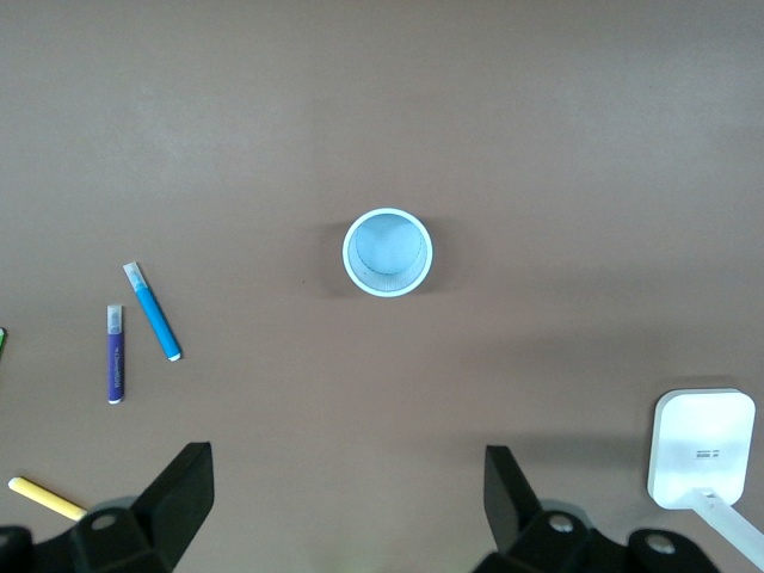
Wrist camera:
Find a blue cup and give the pixel. x=387, y=251
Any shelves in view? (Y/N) N
